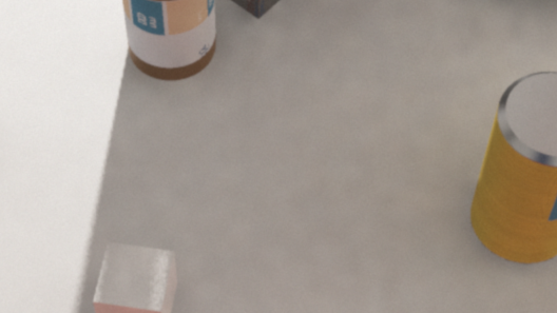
In camera coordinates, the block at (135, 291) has a depth of thirty-one inches.
The segment joining the can at (540, 165) and the block at (135, 291) has a length of ten inches.
The camera is separated from the surface at (485, 158) by thirty-two inches.
In this image, the depth of the surface at (387, 111) is roughly thirty-six inches.
